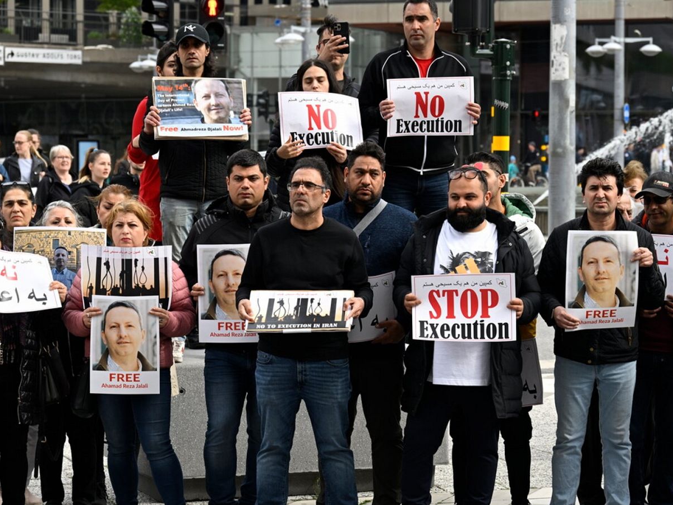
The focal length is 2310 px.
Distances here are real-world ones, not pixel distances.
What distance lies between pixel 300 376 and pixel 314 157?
4.90 feet

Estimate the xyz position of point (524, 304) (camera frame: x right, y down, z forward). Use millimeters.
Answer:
(1042, 287, 12811)

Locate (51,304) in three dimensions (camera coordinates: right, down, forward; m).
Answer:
(-1.68, 0.30, 13.60)

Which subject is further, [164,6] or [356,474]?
[164,6]

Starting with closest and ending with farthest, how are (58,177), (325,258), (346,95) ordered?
(325,258)
(346,95)
(58,177)

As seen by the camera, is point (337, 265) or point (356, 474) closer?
point (337, 265)

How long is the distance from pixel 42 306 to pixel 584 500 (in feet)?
12.5

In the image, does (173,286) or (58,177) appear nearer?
(173,286)

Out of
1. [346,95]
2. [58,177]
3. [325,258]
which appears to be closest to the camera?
[325,258]

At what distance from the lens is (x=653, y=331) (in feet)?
46.6

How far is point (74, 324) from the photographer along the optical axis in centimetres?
1345

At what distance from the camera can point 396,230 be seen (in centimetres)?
1394

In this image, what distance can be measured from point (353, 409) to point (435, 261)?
5.54 feet

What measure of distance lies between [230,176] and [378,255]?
3.30 feet

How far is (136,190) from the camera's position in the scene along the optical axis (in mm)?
20533

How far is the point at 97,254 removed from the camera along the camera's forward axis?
13.4m

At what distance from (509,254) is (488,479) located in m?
1.30

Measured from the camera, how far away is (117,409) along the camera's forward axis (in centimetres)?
1345

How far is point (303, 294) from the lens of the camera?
12555 millimetres

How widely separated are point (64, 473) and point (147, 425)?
3.92m

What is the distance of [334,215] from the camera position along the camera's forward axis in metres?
14.1

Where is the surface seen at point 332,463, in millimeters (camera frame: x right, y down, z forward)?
(-24, 1180, 12961)

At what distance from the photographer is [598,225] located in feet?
44.6
